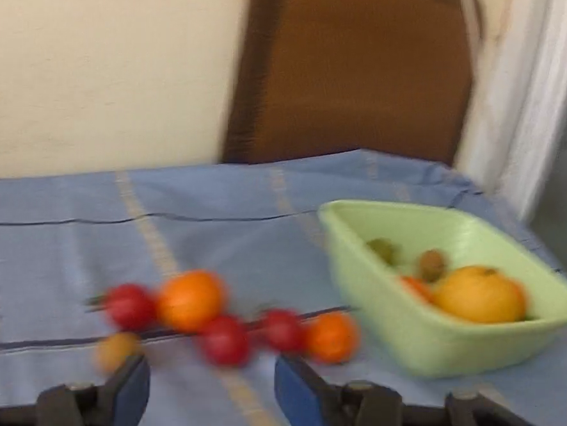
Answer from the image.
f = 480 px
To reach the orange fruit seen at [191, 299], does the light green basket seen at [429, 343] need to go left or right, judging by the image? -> Left
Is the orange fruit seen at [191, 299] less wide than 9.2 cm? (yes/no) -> Yes
